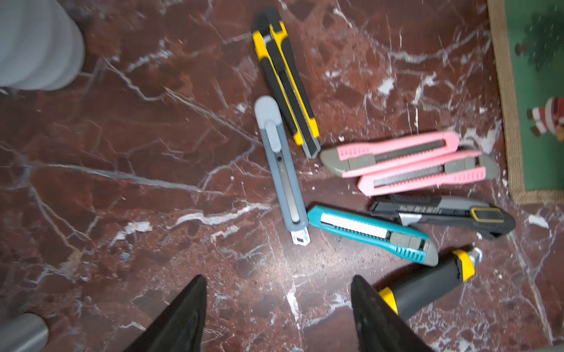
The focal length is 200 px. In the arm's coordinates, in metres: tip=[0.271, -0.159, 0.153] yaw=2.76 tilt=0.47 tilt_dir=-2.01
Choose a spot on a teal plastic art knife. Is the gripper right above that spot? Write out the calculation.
Teal plastic art knife: pixel (404, 241)
Spot straight below the gripper: (277, 219)
Offset right in the image ≈ 0.145 m
Offset up in the image ≈ -0.021 m
Image right, in the arm's axes = (cos(yaw), sin(yaw)) = (cos(2.76), sin(2.76)) = (-0.928, 0.372)
Image up, in the arm's axes = (-sin(yaw), cos(yaw)) = (-0.372, -0.928)
Move = offset right × image right + offset up × image up = 0.145 × (-0.928, 0.372) + (-0.021) × (-0.372, -0.928) = (-0.127, 0.073) m
Goal = tip + move = (0.271, -0.159) + (-0.127, 0.073) = (0.144, -0.086) m
Distance to move = √((-0.127)² + 0.073²) = 0.146 m
Lined up (within 0.02 m)? 0.146 ≥ 0.02, so no
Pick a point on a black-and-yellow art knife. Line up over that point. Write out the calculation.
Black-and-yellow art knife: pixel (273, 48)
Spot straight below the gripper: (277, 219)
Offset right in the image ≈ -0.004 m
Offset up in the image ≈ 0.179 m
Image right, in the arm's axes = (cos(yaw), sin(yaw)) = (cos(2.76), sin(2.76)) = (-0.928, 0.372)
Image up, in the arm's axes = (-sin(yaw), cos(yaw)) = (-0.372, -0.928)
Move = offset right × image right + offset up × image up = -0.004 × (-0.928, 0.372) + 0.179 × (-0.372, -0.928) = (-0.063, -0.168) m
Goal = tip + move = (0.271, -0.159) + (-0.063, -0.168) = (0.208, -0.327) m
Distance to move = √((-0.063)² + (-0.168)²) = 0.179 m
Lined up already (within 0.02 m)? 0.179 ≥ 0.02, so no
